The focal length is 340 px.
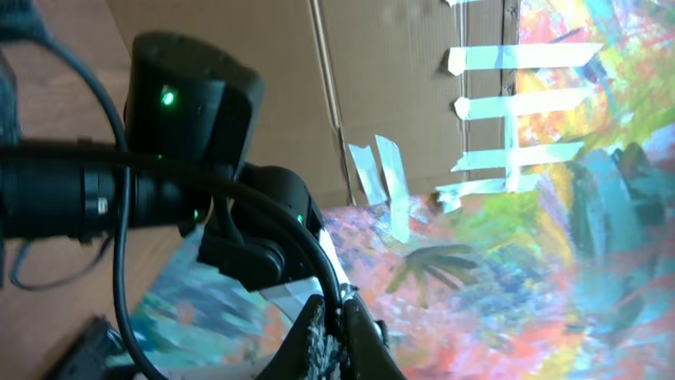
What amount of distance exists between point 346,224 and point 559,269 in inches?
25.84

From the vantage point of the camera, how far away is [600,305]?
1.065 metres

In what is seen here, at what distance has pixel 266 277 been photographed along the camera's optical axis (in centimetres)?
23.0

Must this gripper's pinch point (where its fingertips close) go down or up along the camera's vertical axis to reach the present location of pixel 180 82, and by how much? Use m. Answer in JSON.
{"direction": "up", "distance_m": 0.089}

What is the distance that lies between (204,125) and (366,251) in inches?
33.63

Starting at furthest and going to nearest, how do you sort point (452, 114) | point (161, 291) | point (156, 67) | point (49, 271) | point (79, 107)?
point (161, 291) > point (452, 114) > point (79, 107) > point (49, 271) > point (156, 67)

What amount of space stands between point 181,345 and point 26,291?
2.760 ft

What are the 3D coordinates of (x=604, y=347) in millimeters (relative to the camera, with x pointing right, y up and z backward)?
(901, -531, -1147)

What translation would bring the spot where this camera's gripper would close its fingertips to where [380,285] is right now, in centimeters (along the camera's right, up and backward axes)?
(12.9, -25.9, -96.4)

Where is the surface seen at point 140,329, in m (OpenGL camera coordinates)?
(-0.680, -0.478, -1.167)

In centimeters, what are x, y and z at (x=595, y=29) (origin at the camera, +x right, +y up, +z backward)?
(55.2, 34.7, -72.9)

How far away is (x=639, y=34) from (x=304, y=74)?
0.733 meters

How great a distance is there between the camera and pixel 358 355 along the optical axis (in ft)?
0.202

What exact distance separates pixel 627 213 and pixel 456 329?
0.600m

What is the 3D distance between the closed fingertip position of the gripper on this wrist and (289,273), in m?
0.154

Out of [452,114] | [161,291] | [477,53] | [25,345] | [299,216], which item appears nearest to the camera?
[299,216]

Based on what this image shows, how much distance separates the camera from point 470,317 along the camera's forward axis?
1.107m

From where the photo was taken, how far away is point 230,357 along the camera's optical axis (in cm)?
122.0

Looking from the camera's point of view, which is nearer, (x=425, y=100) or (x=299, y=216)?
(x=299, y=216)

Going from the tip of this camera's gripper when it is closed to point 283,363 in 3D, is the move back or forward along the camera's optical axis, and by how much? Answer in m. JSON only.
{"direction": "back", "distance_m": 0.037}

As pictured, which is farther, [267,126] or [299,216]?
[267,126]

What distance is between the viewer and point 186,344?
1.196 m

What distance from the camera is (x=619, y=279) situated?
1021 mm

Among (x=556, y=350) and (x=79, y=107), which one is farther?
(x=556, y=350)

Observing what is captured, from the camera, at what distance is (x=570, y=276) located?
1.024 metres

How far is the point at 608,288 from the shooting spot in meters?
1.036

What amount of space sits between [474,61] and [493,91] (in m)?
0.085
